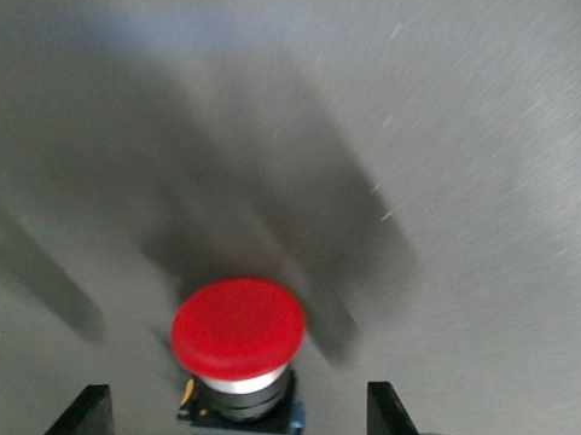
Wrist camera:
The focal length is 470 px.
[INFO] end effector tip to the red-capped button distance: 0.050 meters
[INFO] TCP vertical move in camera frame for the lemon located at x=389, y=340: No lemon in view
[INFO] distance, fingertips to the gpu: Gpu not visible
